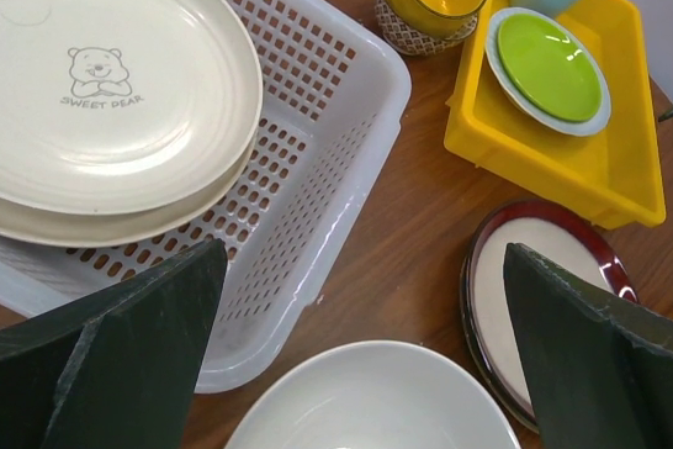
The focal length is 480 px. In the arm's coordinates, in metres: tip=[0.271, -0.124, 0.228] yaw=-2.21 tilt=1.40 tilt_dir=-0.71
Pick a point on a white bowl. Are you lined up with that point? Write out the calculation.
White bowl: pixel (365, 402)
Where the gripper would land if lowered straight down: (283, 330)
Offset right in the picture: about 0.065 m
Offset up in the picture: about -0.025 m
Picture right, in the arm's axes = (cos(yaw), sin(yaw)) = (cos(-2.21), sin(-2.21)) = (-0.597, -0.803)
Picture up, in the arm's axes = (-sin(yaw), cos(yaw)) = (0.803, -0.597)
Move = offset right * picture right + offset up * picture up = 0.065 * (-0.597, -0.803) + (-0.025) * (0.803, -0.597) = (-0.059, -0.037) m
New position = tip + move = (0.271, -0.124) + (-0.059, -0.037) = (0.212, -0.161) m
Distance to move = sqrt((-0.059)^2 + (-0.037)^2) = 0.070 m
Lined up (within 0.02 m)? 0.070 >= 0.02, so no
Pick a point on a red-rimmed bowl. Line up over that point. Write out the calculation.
Red-rimmed bowl: pixel (544, 225)
Where the gripper would land if lowered straight down: (283, 330)
Offset right in the picture: about 0.252 m
Offset up in the picture: about 0.137 m
Picture right, in the arm's axes = (cos(yaw), sin(yaw)) = (cos(-2.21), sin(-2.21)) = (-0.597, -0.803)
Picture up, in the arm's axes = (-sin(yaw), cos(yaw)) = (0.803, -0.597)
Move = offset right * picture right + offset up * picture up = 0.252 * (-0.597, -0.803) + 0.137 * (0.803, -0.597) = (-0.040, -0.284) m
New position = tip + move = (0.271, -0.124) + (-0.040, -0.284) = (0.231, -0.408) m
Distance to move = sqrt((-0.040)^2 + (-0.284)^2) = 0.287 m
Already lined up (within 0.02 m)? 0.287 >= 0.02, so no
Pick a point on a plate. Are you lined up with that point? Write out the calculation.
Plate: pixel (125, 94)
Where the gripper would land if lowered straight down: (283, 330)
Offset right in the picture: about -0.110 m
Offset up in the picture: about 0.145 m
Picture right, in the arm's axes = (cos(yaw), sin(yaw)) = (cos(-2.21), sin(-2.21)) = (-0.597, -0.803)
Picture up, in the arm's axes = (-sin(yaw), cos(yaw)) = (0.803, -0.597)
Move = offset right * picture right + offset up * picture up = -0.110 * (-0.597, -0.803) + 0.145 * (0.803, -0.597) = (0.182, 0.002) m
New position = tip + move = (0.271, -0.124) + (0.182, 0.002) = (0.453, -0.122) m
Distance to move = sqrt(0.182^2 + 0.002^2) = 0.182 m
Lined up (within 0.02 m)? 0.182 >= 0.02, so no
